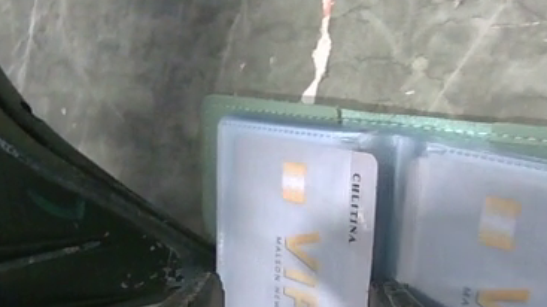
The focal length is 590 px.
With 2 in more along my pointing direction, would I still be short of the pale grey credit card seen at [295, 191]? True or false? False.
